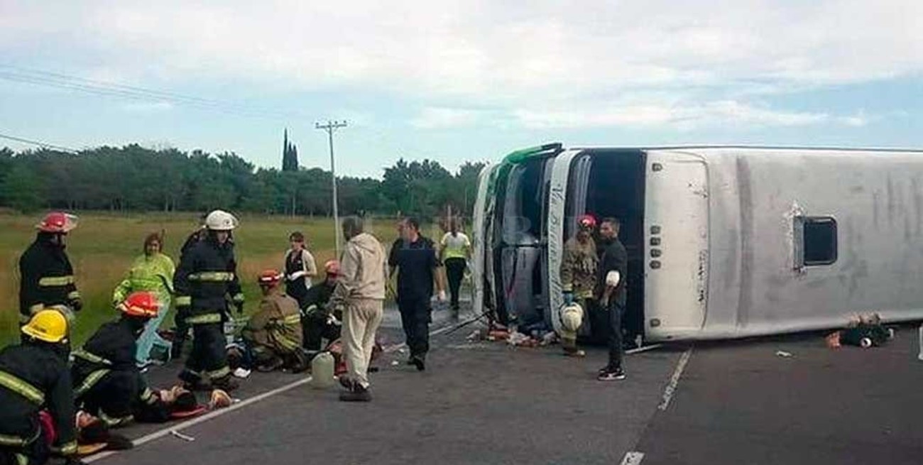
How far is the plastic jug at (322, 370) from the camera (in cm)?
1059.4
